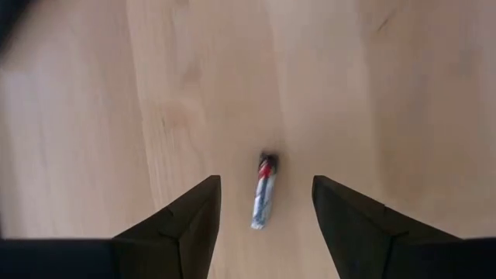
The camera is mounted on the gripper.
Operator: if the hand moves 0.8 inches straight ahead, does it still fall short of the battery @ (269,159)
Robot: yes
